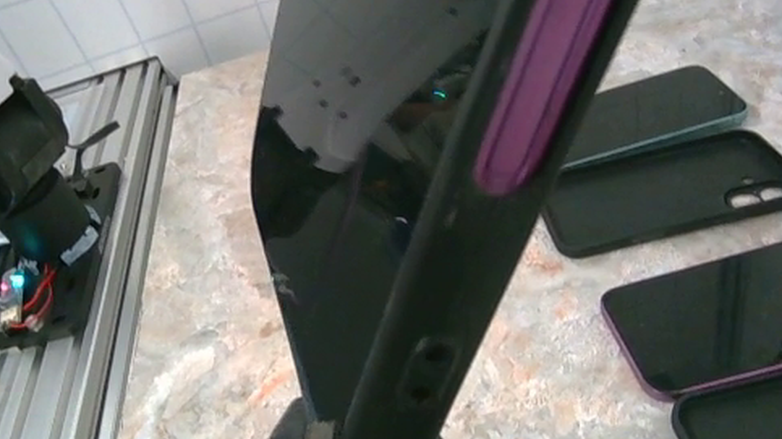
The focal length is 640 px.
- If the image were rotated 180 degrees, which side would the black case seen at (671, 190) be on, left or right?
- Left
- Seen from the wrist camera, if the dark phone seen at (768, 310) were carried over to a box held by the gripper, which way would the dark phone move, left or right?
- Left
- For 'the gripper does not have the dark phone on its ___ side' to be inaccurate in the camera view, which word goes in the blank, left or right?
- Right
